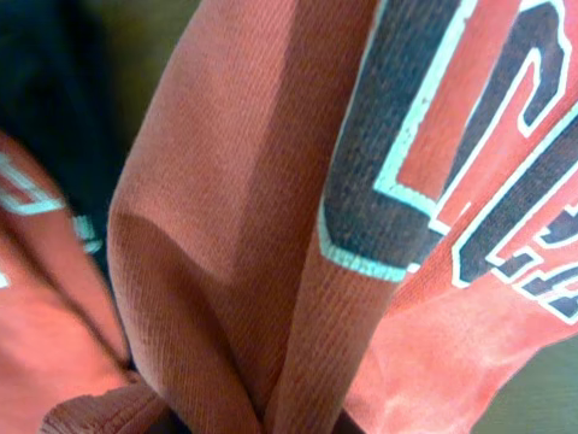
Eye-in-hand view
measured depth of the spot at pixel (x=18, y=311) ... 7.3 in
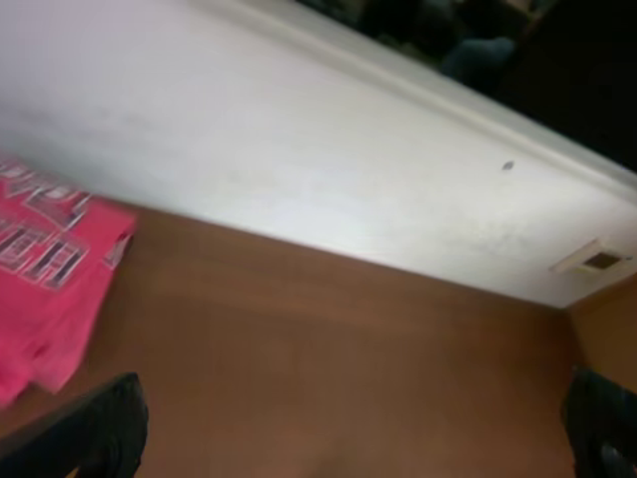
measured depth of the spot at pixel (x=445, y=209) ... 29.3 in
